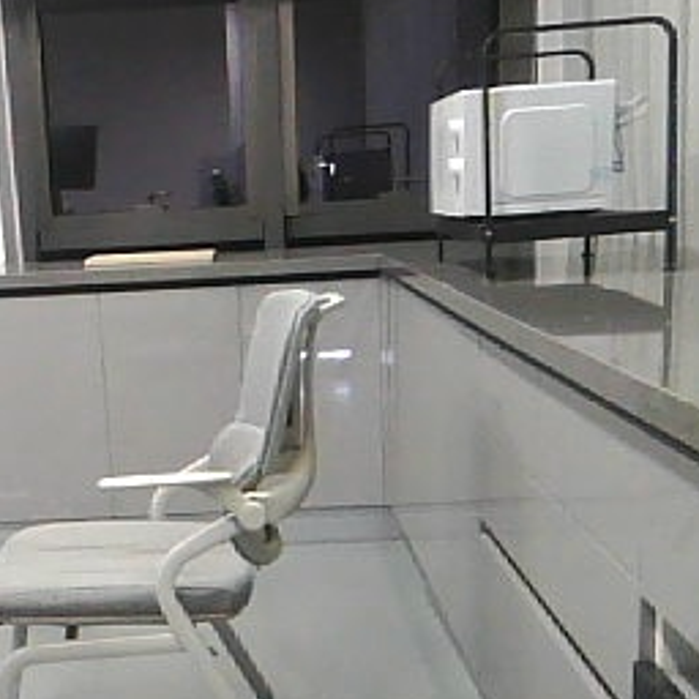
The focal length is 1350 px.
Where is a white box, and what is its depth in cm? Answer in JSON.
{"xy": [550, 126], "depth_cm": 261.4}
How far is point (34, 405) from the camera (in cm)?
384.9
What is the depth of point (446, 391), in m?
2.67
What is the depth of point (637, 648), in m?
1.46
